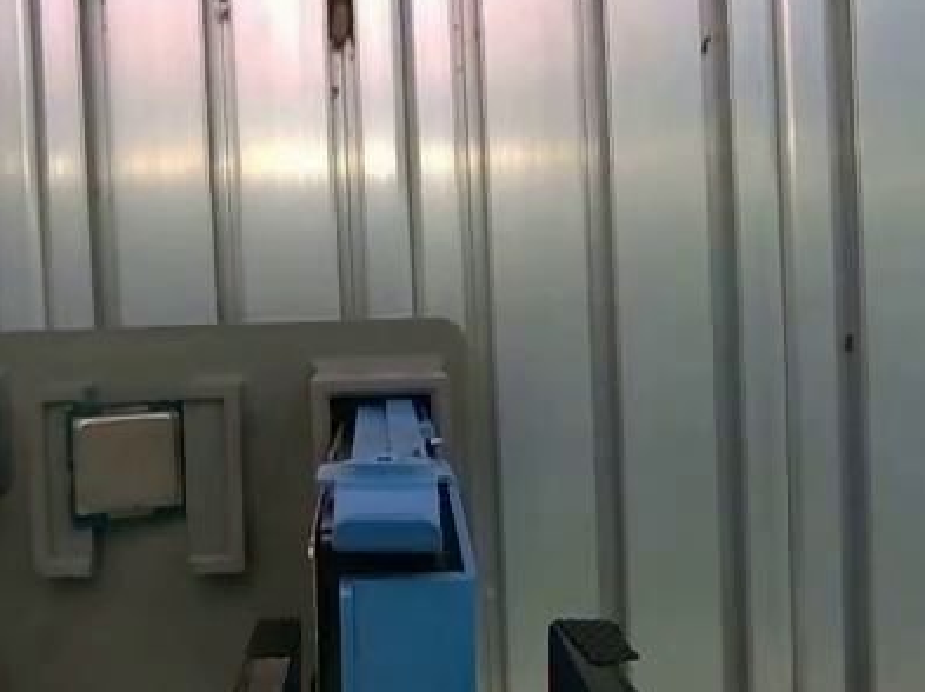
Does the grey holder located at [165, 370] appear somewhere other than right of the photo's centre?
Yes

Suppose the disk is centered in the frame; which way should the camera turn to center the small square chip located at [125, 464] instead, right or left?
Left

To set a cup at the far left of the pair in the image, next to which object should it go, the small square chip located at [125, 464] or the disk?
The small square chip

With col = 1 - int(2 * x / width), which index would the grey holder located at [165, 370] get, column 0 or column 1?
Column 1

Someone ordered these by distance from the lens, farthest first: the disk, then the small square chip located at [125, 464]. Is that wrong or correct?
Wrong

